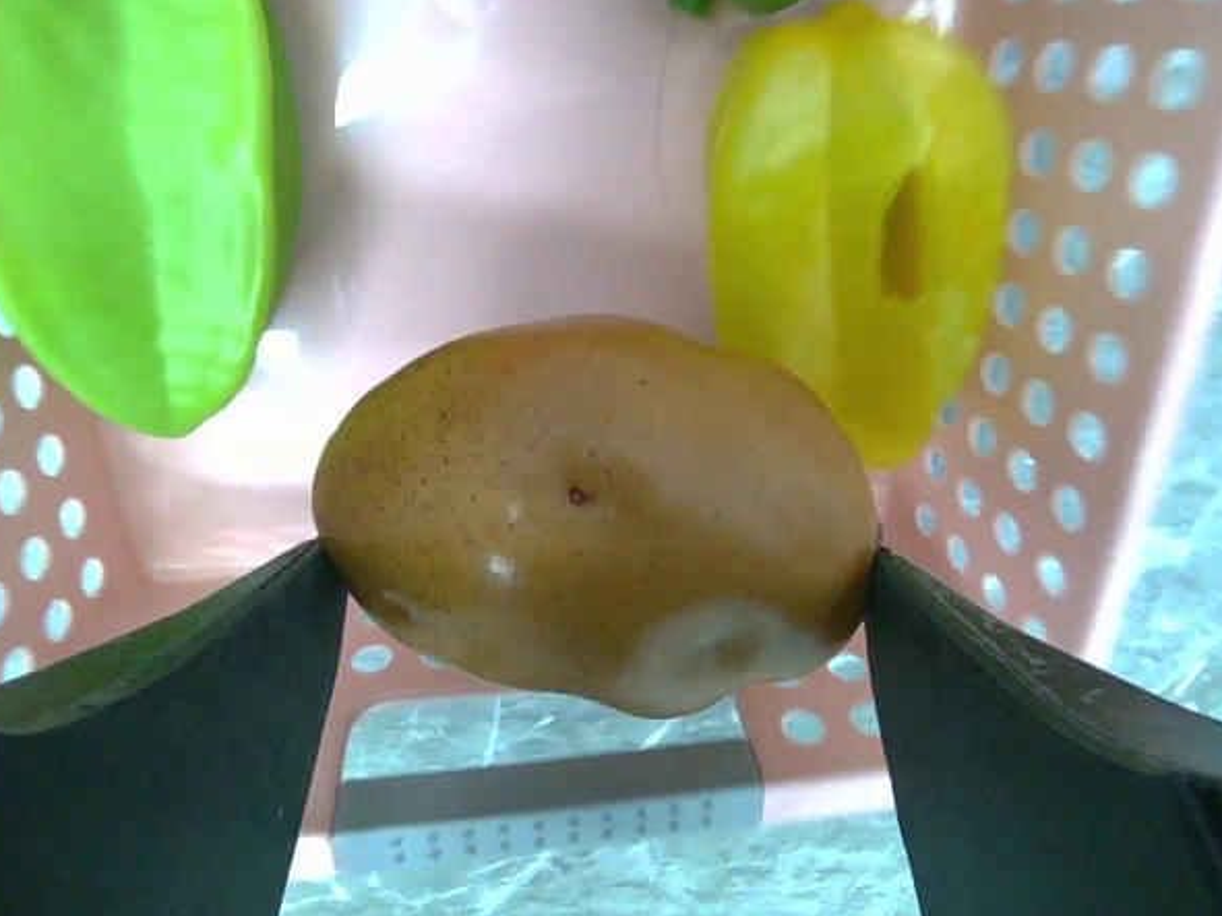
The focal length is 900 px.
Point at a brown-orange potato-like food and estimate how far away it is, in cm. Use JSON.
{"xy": [596, 507], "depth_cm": 11.4}
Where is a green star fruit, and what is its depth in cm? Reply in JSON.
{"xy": [106, 168], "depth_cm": 13.7}
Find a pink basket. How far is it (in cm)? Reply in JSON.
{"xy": [1138, 294], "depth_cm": 14.5}
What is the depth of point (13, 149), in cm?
13.0
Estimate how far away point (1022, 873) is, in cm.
6.6
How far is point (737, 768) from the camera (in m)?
0.172
